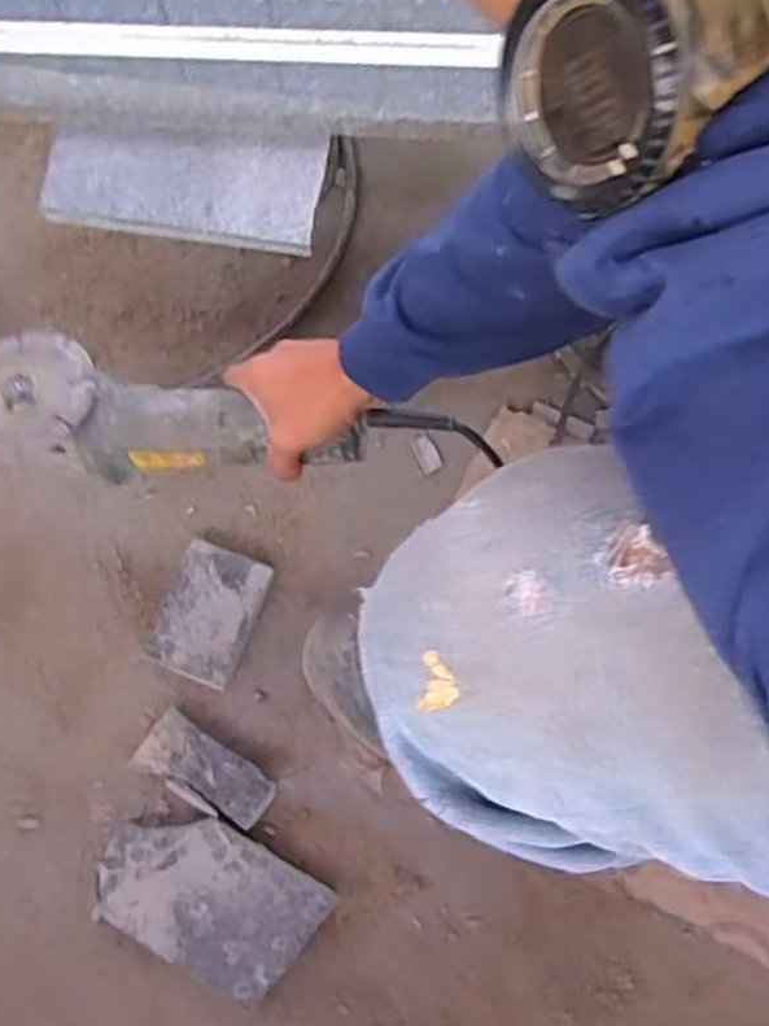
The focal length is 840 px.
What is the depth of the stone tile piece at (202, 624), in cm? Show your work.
Endpoints: (236, 552), (183, 678)
Real size: about 12.1 cm
Size in pixels = sqrt((236 - 183)^2 + (678 - 552)^2) = 137 px
Depth = focal length * real size / size in pixels = 840 * 12.1 / 137 = 74.2 cm
